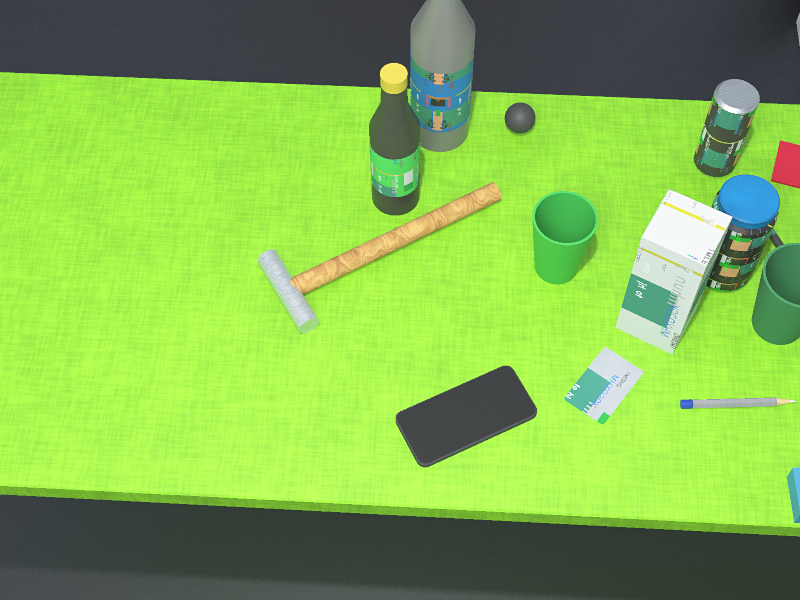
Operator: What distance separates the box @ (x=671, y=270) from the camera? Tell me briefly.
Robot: Close to 1.32 meters.
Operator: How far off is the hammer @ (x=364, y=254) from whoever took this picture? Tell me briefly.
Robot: Roughly 1.49 meters.
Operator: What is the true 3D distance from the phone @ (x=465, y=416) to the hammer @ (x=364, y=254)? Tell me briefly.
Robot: Looks like 0.24 meters.
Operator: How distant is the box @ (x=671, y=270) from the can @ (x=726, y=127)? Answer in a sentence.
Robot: I'd say 0.26 meters.
